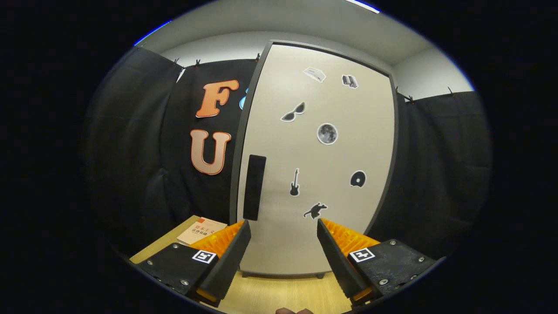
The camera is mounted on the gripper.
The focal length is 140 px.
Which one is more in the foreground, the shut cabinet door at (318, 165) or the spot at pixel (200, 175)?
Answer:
The shut cabinet door at (318, 165)
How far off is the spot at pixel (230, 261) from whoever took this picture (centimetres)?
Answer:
7.4 centimetres
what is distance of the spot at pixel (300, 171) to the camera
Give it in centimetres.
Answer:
25.7 centimetres
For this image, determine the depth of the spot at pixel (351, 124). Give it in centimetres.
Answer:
24.9 centimetres
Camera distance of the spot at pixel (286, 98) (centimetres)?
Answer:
24.2 centimetres
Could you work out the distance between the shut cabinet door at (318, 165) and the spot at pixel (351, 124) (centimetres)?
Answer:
11.6 centimetres
